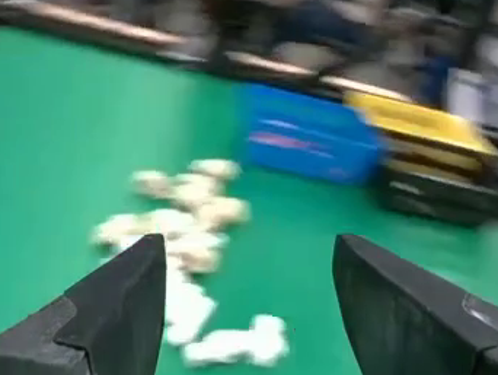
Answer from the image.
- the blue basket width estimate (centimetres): 14.4
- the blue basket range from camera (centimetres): 49.7
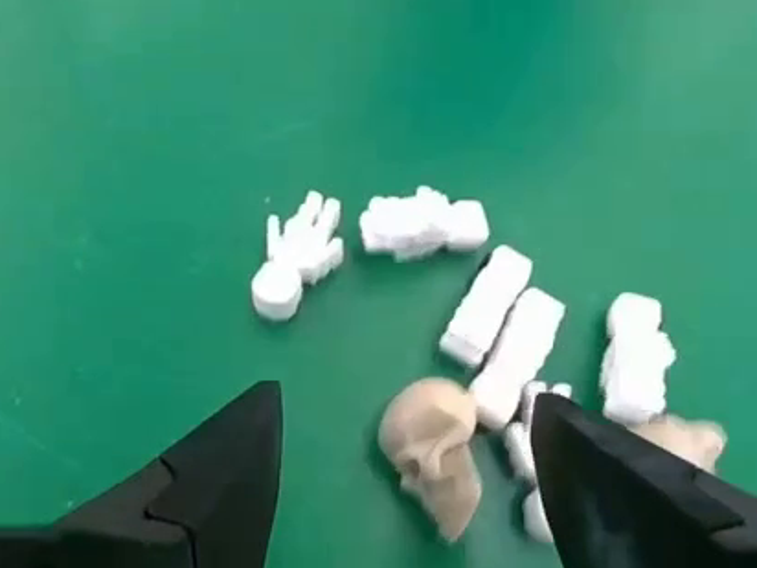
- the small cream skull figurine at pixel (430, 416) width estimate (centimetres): 1.7
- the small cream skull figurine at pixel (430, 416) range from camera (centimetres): 13.2
